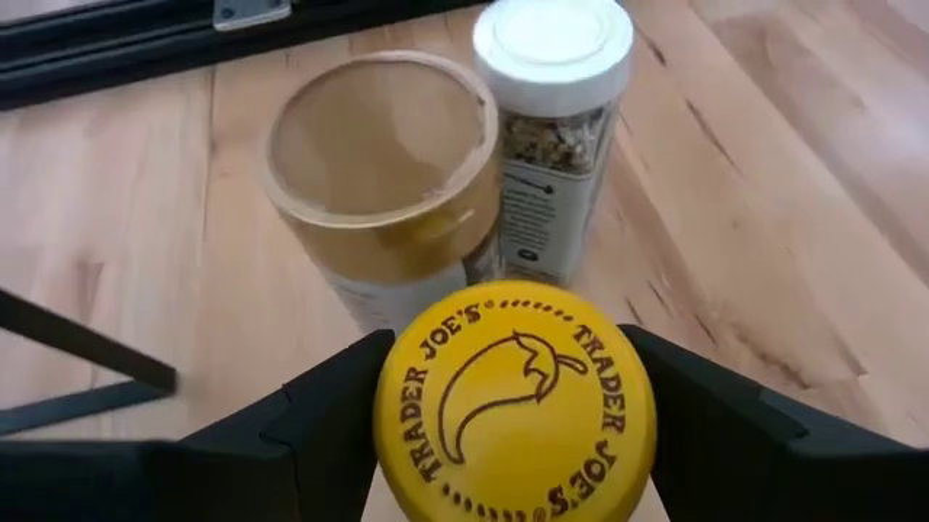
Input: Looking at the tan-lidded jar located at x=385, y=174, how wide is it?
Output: It's about 2.2in across.
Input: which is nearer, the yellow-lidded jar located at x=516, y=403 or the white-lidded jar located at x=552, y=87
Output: Looks like the yellow-lidded jar.
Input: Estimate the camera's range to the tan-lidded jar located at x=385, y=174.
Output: 4.2in.
